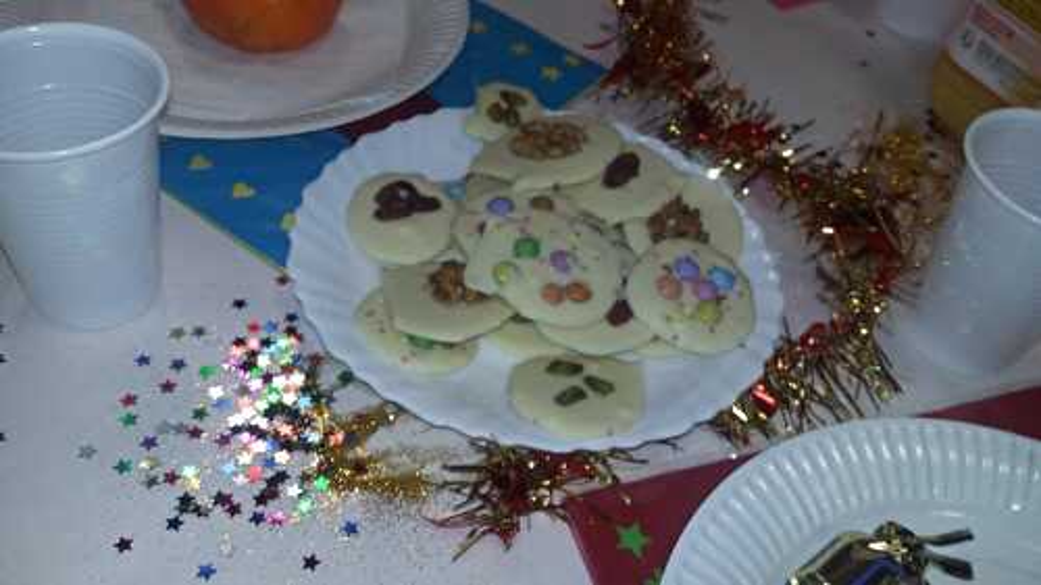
Measured in 3D, the distance from the plate of cookies at pixel 538,275 to the pale yellow cookie at pixel 550,153 is 8 centimeters.
Measured in 3D, the distance from the spot at pixel 182,57 to the white scalloped plate at pixel 488,373 is 25 centimeters.
Measured in 3D, the distance from the spot at pixel 523,304 to the spot at pixel 244,348 is 13 centimeters.
